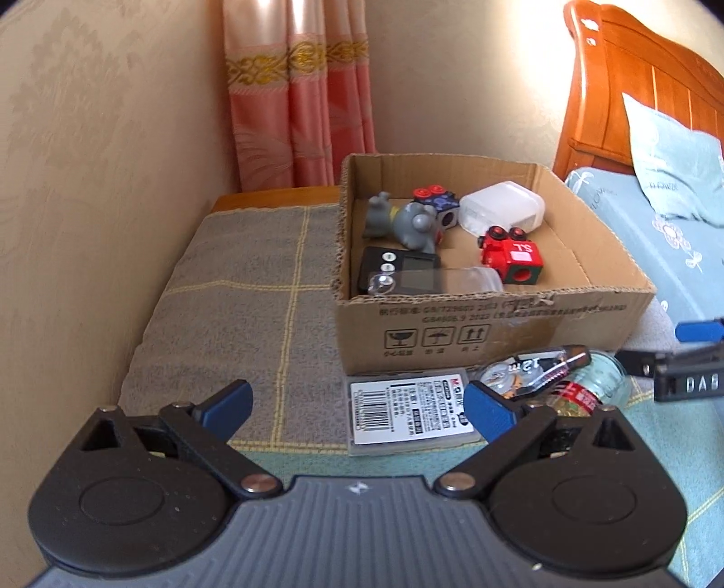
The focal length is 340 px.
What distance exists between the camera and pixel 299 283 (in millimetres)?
311

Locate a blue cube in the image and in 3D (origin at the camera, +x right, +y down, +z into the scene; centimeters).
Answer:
[437, 204], at (8.2, -10.4, 33.5)

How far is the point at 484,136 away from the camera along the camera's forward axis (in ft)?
3.306

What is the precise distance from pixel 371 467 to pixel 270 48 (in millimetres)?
512

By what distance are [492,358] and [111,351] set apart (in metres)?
0.310

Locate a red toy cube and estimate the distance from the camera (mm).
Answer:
(514,260), 265 mm

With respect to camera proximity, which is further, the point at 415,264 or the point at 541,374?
the point at 415,264

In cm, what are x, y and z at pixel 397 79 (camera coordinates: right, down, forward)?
(12.0, -70.0, 87.8)

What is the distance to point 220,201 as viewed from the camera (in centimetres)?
43.8

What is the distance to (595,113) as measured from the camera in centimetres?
72.8

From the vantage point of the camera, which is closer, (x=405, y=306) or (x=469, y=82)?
(x=405, y=306)

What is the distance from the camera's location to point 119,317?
0.810 feet

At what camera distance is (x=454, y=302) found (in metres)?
0.188

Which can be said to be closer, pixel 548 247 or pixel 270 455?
pixel 270 455

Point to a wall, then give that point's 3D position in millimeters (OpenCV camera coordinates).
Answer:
(91,181), at (-220, -101, 199)

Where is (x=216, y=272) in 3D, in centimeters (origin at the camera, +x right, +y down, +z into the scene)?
(-14.2, -3.1, 31.8)

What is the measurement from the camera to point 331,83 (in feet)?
1.874

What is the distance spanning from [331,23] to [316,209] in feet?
1.365

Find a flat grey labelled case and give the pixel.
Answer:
(407, 414)

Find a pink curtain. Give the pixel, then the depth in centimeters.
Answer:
[299, 91], 43.3 centimeters

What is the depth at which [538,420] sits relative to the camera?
0.266 ft

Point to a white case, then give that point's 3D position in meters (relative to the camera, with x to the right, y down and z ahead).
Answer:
(502, 208), at (0.146, -0.097, 0.310)

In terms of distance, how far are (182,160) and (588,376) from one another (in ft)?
1.521
